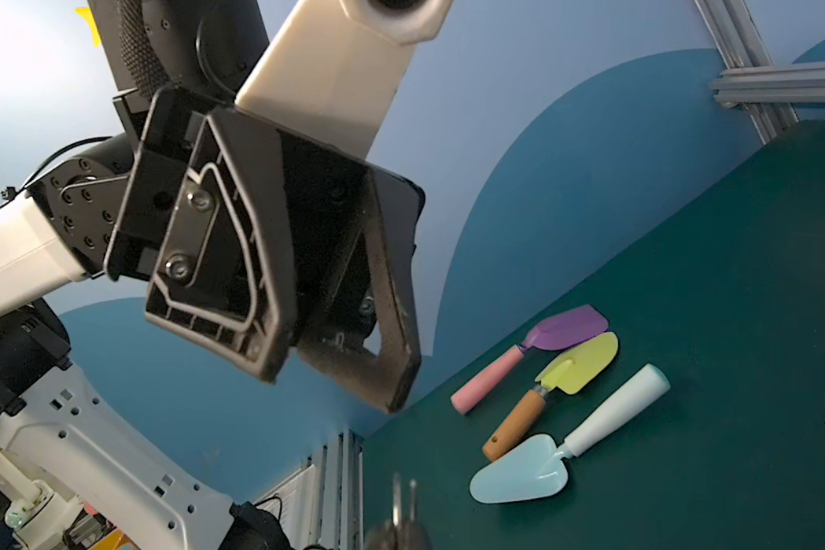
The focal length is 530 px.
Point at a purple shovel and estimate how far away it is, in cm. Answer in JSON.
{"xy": [571, 326], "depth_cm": 63.0}
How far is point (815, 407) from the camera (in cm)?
38.4
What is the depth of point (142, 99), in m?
0.244
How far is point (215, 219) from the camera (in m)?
0.159
